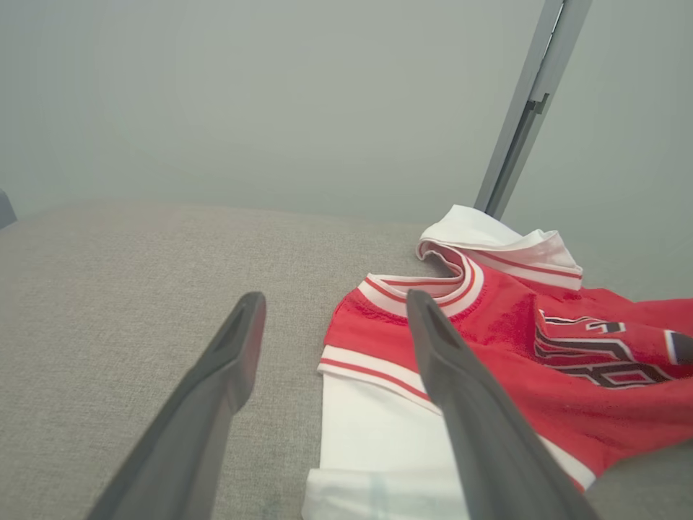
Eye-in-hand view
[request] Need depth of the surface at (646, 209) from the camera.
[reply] The camera is separated from the surface at (646, 209) by 741mm.
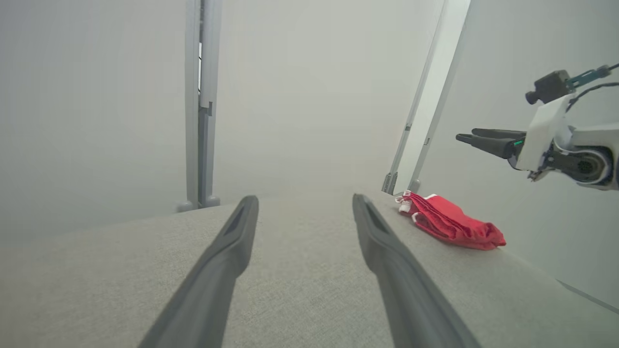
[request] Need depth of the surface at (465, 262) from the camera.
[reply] The camera is separated from the surface at (465, 262) by 358mm.
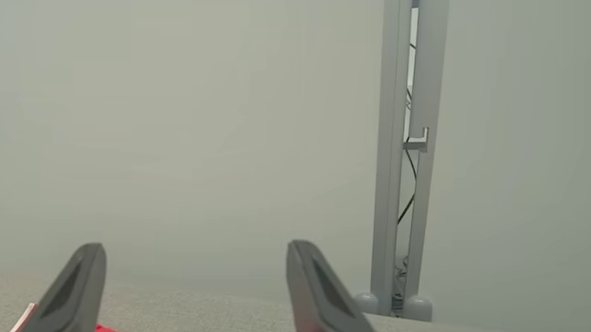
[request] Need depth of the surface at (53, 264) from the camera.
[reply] The camera is separated from the surface at (53, 264) by 819mm.
